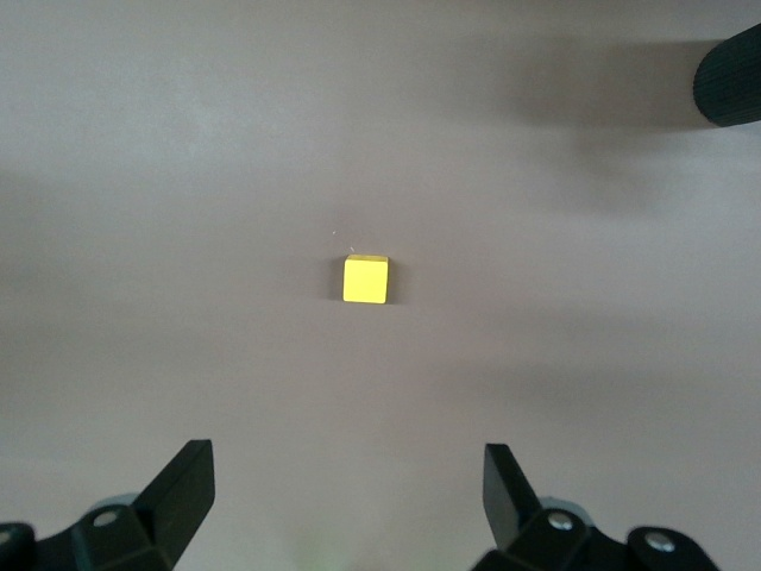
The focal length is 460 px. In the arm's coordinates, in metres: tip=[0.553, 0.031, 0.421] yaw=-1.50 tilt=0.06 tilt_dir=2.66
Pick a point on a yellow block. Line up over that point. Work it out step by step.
Yellow block: pixel (365, 273)
Going straight down, the gripper lands at: (381, 284)
Offset right in the image ≈ -0.018 m
Offset up in the image ≈ 0.013 m
Image right, in the arm's axes = (cos(yaw), sin(yaw)) = (cos(-1.50), sin(-1.50)) = (0.071, -0.997)
Image up, in the arm's axes = (-sin(yaw), cos(yaw)) = (0.997, 0.071)
Move = offset right × image right + offset up × image up = -0.018 × (0.071, -0.997) + 0.013 × (0.997, 0.071) = (0.012, 0.019) m
New position = tip + move = (0.553, 0.031) + (0.012, 0.019) = (0.565, 0.050) m
Length of the move = √(0.012² + 0.019²) = 0.022 m
Lined up before the move (within 0.02 m)? 0.022 ≥ 0.02, so no
